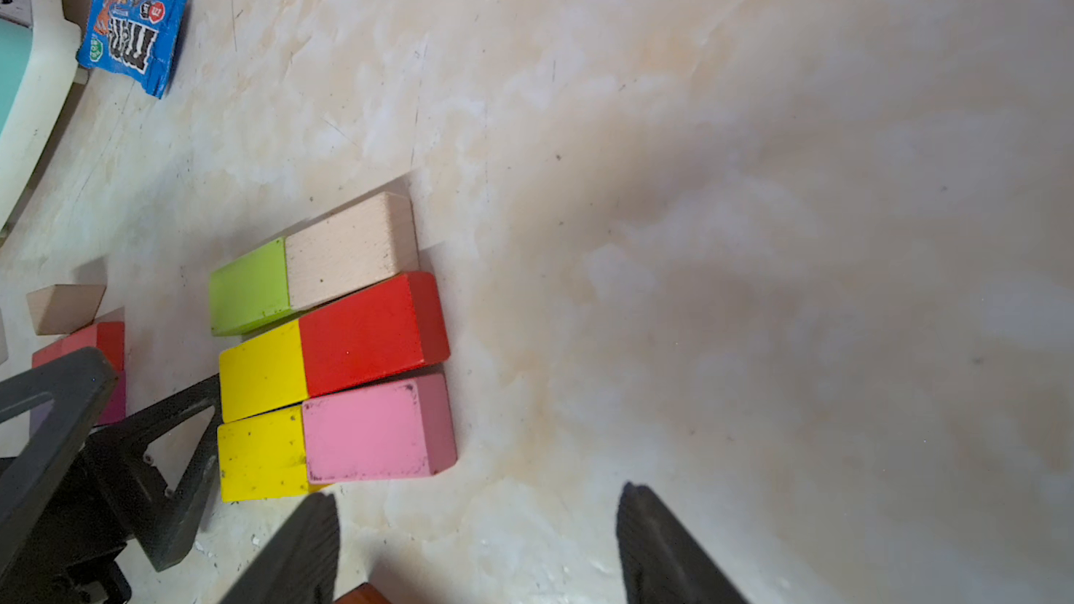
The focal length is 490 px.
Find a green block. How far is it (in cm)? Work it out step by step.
Location: (247, 285)
Endpoints: (245, 255), (251, 330)
Apparent size = sqrt((251 - 245)^2 + (330 - 255)^2) = 75 px
Physical size ≈ 3.3 cm
Depth = focal length * physical size / apparent size = 490 * 3.3 / 75 = 21.6 cm
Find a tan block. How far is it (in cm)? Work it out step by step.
Location: (358, 248)
Endpoints: (335, 214), (362, 287)
Apparent size = sqrt((362 - 335)^2 + (287 - 214)^2) = 78 px
Physical size ≈ 3.1 cm
Depth = focal length * physical size / apparent size = 490 * 3.1 / 78 = 19.5 cm
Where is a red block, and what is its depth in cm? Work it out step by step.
Location: (378, 334)
Endpoints: (359, 291), (383, 377)
Apparent size = sqrt((383 - 359)^2 + (377 - 291)^2) = 89 px
Physical size ≈ 3.1 cm
Depth = focal length * physical size / apparent size = 490 * 3.1 / 89 = 17.1 cm
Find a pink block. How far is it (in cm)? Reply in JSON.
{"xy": [378, 430], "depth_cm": 16.9}
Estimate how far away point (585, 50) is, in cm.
15.8
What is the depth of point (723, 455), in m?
0.124
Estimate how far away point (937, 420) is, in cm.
10.3
